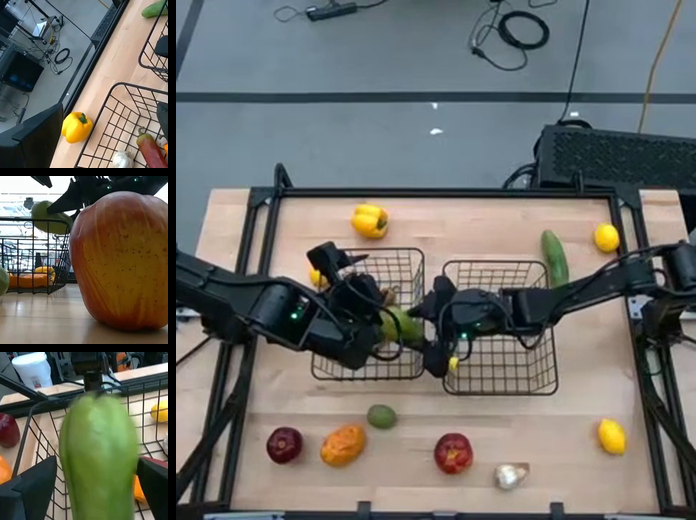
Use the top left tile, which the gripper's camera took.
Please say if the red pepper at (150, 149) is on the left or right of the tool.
right
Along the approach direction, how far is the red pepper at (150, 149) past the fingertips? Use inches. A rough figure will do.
6
